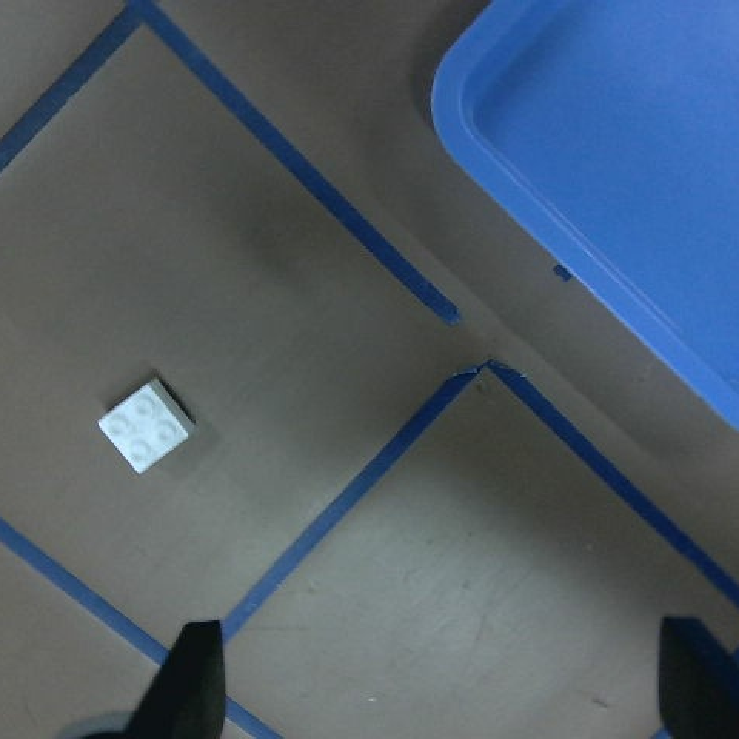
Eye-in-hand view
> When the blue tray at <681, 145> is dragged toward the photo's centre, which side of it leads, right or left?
Left
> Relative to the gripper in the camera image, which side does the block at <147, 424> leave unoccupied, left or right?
Right
